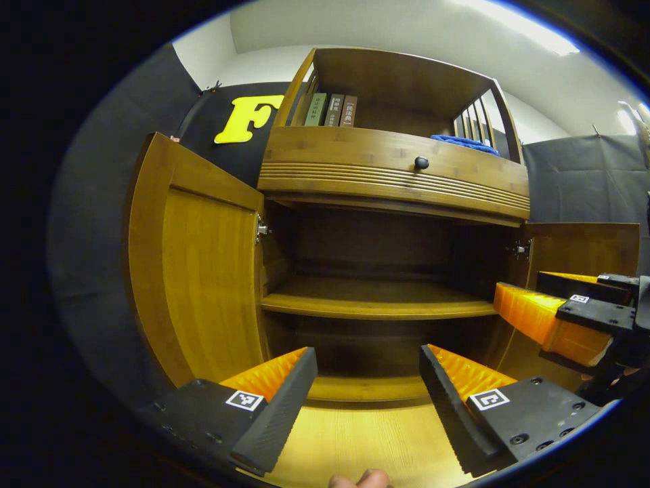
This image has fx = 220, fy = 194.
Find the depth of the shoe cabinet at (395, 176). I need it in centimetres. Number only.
34.5

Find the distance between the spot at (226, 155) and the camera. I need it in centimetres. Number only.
80.6

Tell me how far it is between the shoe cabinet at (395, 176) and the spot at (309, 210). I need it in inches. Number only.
16.9

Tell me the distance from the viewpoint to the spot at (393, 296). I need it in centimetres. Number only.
49.2

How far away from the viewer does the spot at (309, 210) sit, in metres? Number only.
0.739

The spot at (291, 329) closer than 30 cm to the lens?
no

